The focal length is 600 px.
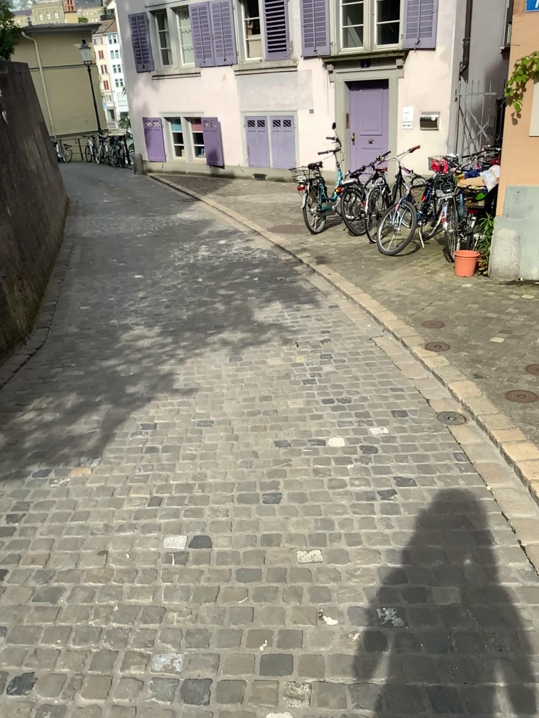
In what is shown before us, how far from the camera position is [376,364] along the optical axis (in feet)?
13.8

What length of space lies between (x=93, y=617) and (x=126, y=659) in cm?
24

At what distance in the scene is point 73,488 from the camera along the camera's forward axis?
2.87 meters

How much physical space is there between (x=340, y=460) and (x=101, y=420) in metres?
1.45

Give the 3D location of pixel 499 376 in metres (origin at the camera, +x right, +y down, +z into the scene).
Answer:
(1.47, 0.16, 3.81)

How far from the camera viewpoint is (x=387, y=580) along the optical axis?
2.21 m

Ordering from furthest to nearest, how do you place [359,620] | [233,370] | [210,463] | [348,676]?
[233,370], [210,463], [359,620], [348,676]

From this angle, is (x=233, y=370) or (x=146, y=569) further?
(x=233, y=370)

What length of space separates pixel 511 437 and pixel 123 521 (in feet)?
6.55

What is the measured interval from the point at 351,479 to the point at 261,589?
2.80 feet

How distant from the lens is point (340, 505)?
106 inches

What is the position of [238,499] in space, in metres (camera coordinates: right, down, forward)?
(-0.14, 0.68, 2.74)

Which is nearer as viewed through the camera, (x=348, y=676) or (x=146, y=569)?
(x=348, y=676)

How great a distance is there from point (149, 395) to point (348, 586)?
2.09 m

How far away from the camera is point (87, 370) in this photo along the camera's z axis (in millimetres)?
4336

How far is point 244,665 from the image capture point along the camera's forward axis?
1.86m

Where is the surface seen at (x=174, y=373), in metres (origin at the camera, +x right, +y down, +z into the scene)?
(-0.66, 0.15, 4.23)

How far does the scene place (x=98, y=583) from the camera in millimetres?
2227

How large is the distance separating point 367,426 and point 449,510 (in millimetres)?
849

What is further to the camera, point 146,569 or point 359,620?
point 146,569

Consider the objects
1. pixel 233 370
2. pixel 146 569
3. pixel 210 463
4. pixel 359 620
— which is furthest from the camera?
pixel 233 370

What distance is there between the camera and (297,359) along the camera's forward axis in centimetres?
438

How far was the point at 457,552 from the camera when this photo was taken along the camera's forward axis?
2348 millimetres
